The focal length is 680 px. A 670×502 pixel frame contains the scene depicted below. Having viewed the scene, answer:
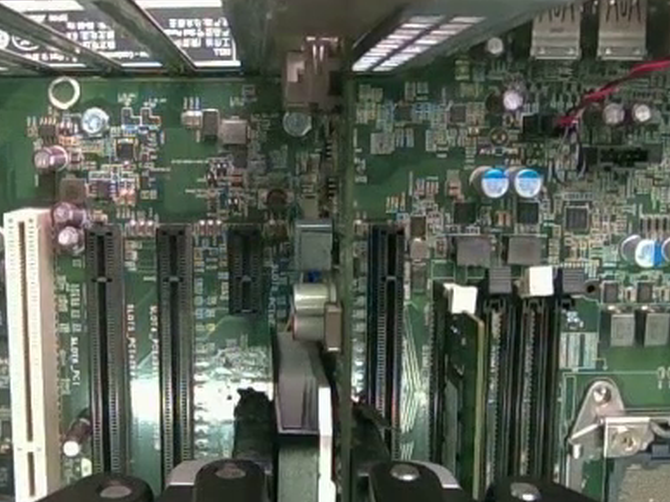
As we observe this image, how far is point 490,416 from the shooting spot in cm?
21.3

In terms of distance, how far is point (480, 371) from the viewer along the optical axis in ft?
0.590

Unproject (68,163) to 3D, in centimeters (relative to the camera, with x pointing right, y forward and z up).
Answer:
(-7.7, 19.0, 2.5)

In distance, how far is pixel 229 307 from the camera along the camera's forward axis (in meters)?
0.200

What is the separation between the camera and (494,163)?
203 millimetres

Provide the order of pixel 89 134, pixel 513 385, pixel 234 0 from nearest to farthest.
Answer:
pixel 234 0 → pixel 89 134 → pixel 513 385

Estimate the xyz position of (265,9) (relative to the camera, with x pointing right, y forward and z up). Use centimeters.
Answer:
(-1.1, 10.3, 3.7)

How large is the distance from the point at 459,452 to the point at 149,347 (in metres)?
0.095

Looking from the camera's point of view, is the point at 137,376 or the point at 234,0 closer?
the point at 234,0

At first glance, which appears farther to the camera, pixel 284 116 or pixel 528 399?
pixel 528 399

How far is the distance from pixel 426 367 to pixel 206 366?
0.215 feet

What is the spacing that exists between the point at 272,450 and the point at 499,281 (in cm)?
8.9

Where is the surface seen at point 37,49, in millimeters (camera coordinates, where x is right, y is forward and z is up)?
(-68, 148, 46)

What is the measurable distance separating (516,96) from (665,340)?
3.37 inches

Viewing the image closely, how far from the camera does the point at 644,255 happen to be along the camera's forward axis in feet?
0.667

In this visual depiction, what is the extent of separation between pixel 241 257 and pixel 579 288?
9.4cm

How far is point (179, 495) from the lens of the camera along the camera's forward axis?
4.19 inches

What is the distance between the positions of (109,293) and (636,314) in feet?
0.511

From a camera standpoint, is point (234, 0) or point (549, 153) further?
point (549, 153)

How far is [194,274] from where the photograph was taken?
0.198m

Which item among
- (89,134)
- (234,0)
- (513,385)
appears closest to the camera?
(234,0)

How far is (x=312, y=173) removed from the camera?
0.650 ft

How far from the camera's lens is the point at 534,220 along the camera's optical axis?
20.5 centimetres
